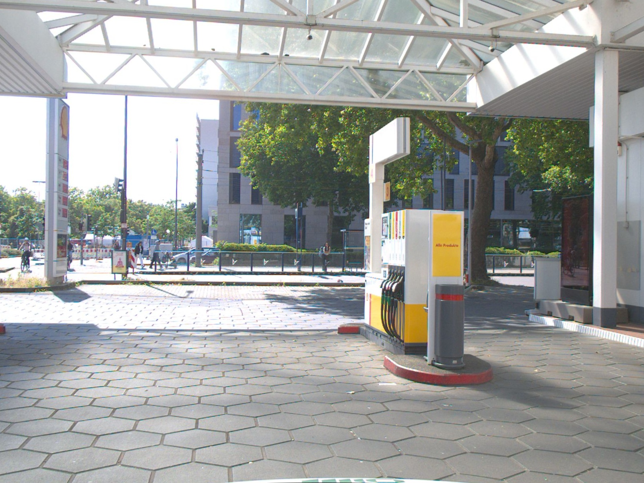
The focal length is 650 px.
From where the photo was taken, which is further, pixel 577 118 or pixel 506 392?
pixel 577 118

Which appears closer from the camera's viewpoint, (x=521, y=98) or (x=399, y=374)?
(x=399, y=374)

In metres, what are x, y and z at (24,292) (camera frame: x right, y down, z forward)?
(-8.55, 1.38, 18.62)

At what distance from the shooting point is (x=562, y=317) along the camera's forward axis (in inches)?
514

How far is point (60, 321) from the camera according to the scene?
12.4 m

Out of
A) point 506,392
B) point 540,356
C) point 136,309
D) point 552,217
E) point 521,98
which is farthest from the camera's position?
point 552,217

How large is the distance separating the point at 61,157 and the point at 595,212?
56.2ft

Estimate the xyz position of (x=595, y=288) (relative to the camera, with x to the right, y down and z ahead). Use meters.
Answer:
(5.06, 0.84, 12.07)

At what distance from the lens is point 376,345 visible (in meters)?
9.83

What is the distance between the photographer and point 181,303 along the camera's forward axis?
17.1 metres

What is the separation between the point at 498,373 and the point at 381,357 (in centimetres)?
166

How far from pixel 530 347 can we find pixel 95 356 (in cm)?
637

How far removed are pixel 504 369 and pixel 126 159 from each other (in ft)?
70.4

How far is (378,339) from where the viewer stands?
10.0 m

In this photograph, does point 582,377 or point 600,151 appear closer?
point 582,377

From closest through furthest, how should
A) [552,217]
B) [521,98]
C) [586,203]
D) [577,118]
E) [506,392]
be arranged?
[506,392] → [586,203] → [521,98] → [577,118] → [552,217]

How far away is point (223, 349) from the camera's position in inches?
374

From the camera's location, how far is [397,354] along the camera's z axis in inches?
327

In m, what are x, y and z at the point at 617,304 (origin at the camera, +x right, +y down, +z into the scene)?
(5.75, 1.18, 12.70)

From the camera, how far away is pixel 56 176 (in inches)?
845

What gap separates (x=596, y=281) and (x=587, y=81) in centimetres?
472

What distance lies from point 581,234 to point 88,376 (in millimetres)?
9792

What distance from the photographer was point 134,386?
6.73 metres
